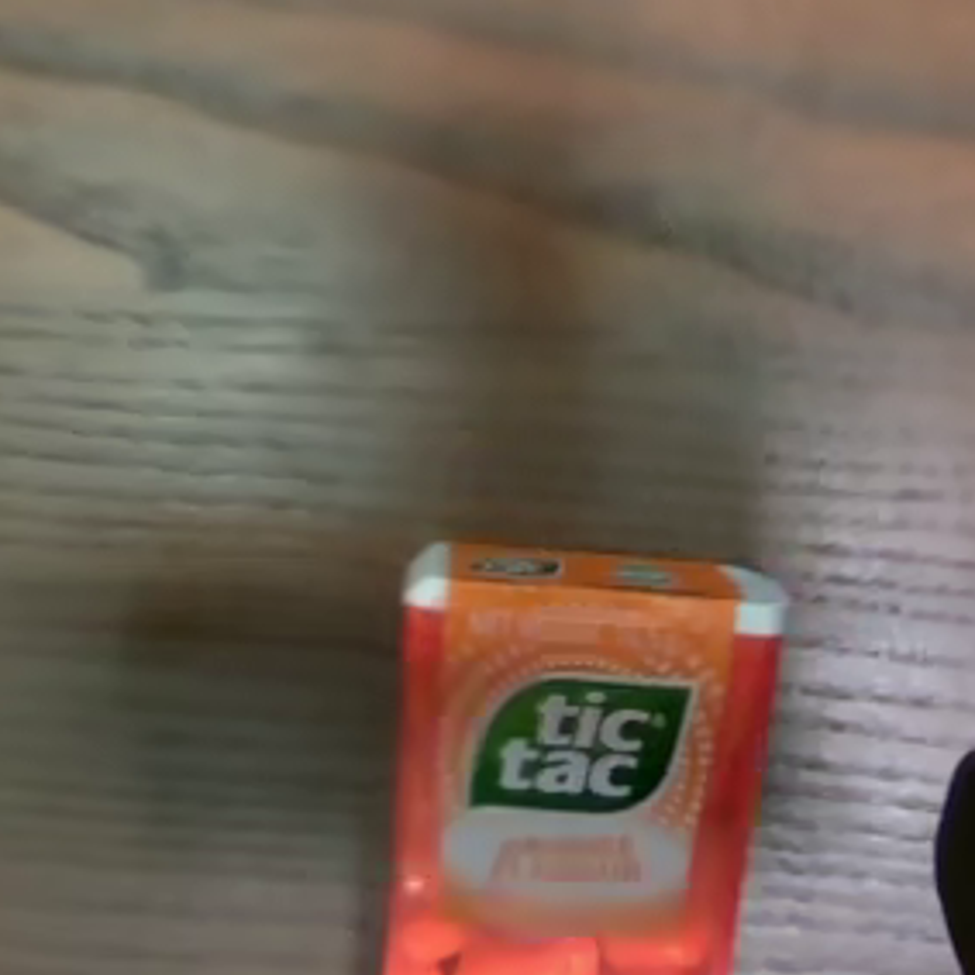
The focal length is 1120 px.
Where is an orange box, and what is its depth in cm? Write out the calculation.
Pixel: (587, 704)
Opposite edges: (402, 780), (756, 798)
Size in the image = sqrt((756 - 402)**2 + (798 - 780)**2) = 354 px
True size ~ 3.6 cm
Depth = focal length * true size / size in the image = 1120 * 3.6 / 354 = 11.4 cm
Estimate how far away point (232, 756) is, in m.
0.130
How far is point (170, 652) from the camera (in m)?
0.128
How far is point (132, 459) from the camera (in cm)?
12.6
